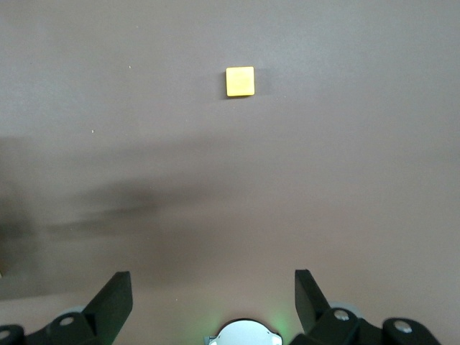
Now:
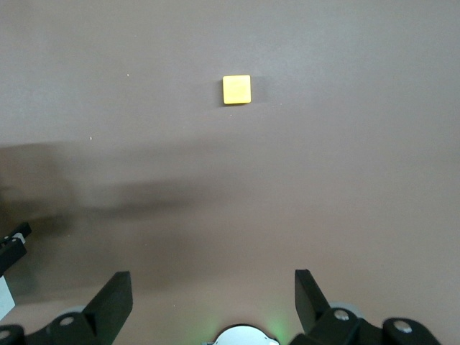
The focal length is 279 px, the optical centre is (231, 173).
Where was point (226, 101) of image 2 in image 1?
[229, 94]
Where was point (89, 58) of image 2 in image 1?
[90, 50]
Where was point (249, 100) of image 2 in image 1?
[252, 93]
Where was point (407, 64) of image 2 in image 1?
[414, 55]
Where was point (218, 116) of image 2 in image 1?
[220, 108]
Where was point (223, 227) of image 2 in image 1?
[225, 221]
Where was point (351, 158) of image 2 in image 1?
[356, 152]
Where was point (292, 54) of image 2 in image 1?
[296, 46]
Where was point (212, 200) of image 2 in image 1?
[215, 194]
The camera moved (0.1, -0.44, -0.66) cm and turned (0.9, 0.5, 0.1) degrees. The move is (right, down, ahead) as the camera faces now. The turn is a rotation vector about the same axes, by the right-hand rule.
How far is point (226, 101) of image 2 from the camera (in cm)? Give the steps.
Same point in image 1: (229, 94)
Lens distortion: small
With the camera's turn undone = (229, 94) rotated by (-0.9, -0.5, -0.1) degrees = (226, 99)
Disparity in y = 99 - 101 = -2 px, too small to triangulate
Estimated depth: about 52.8 cm
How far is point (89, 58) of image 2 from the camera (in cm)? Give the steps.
Same point in image 1: (90, 50)
Lens distortion: small
With the camera's turn undone = (90, 50) rotated by (-0.9, -0.5, -0.1) degrees = (88, 55)
Disparity in y = 55 - 58 = -3 px, too small to triangulate
Estimated depth: about 54.5 cm
